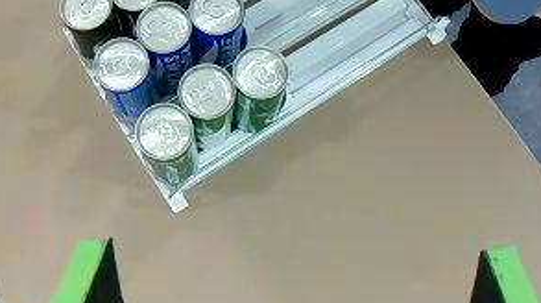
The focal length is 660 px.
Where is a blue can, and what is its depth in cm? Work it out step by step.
Position in the image: (218, 12)
Edge pixels: (192, 27), (242, 27)
Apparent size = 242 - 192 = 50 px
Actual size ~ 4.6 cm
Depth = focal length * actual size / apparent size = 660 * 4.6 / 50 = 60.7 cm
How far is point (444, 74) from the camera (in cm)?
77.1
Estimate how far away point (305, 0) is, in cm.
78.2
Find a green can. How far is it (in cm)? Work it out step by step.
Position in the image: (259, 71)
Edge pixels: (237, 90), (285, 90)
Apparent size = 285 - 237 = 48 px
Actual size ~ 4.3 cm
Depth = focal length * actual size / apparent size = 660 * 4.3 / 48 = 59.1 cm
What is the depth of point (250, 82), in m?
0.600
